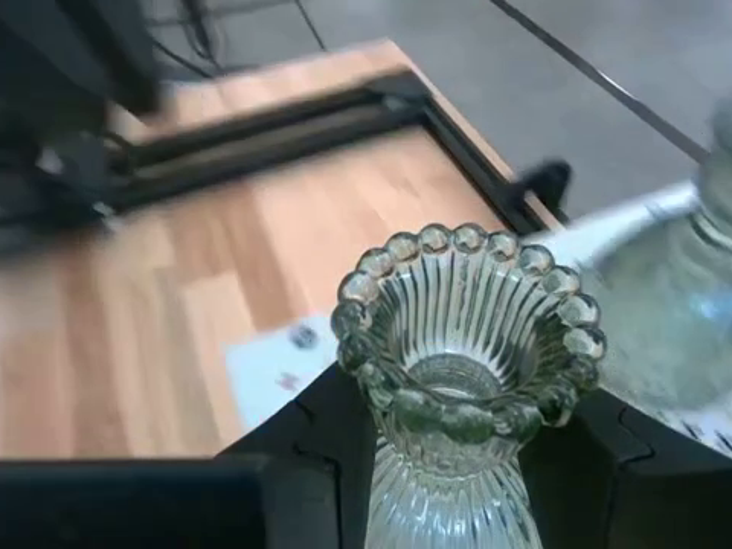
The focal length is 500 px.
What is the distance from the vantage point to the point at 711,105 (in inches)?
75.11

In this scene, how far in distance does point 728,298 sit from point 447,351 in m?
0.11

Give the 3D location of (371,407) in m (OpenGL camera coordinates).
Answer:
(0.001, -0.021, -0.079)

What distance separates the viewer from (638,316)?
0.512ft

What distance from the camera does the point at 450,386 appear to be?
0.09m

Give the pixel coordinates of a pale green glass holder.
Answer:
(465, 366)

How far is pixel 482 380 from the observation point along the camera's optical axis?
90 mm

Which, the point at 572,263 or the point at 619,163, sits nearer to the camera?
the point at 572,263

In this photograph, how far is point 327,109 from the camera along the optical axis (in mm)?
516

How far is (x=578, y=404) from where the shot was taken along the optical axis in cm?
7.2

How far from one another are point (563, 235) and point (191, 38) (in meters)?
1.25

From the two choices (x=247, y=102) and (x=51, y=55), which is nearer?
(x=51, y=55)

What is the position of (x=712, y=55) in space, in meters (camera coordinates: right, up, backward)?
(1.565, 0.988, -2.126)

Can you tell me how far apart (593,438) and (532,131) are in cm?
196.1

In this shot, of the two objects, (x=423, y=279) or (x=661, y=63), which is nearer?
(x=423, y=279)

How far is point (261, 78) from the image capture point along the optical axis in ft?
1.90

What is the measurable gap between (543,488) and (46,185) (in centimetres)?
46.1

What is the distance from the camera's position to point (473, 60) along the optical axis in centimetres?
216.6
